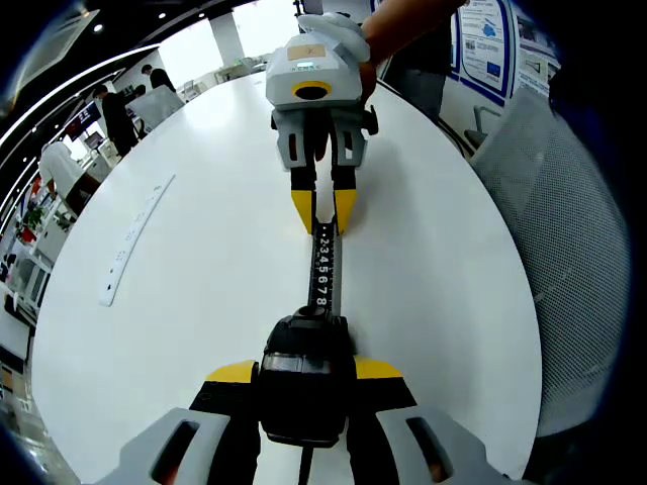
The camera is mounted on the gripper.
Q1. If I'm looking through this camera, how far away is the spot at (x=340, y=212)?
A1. 20.6 cm

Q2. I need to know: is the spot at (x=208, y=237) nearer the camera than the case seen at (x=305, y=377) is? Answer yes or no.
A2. no

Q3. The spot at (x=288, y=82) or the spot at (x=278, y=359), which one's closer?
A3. the spot at (x=278, y=359)

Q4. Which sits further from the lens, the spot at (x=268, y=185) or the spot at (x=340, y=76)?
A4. the spot at (x=268, y=185)

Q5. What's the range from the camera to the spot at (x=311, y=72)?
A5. 10.1 cm

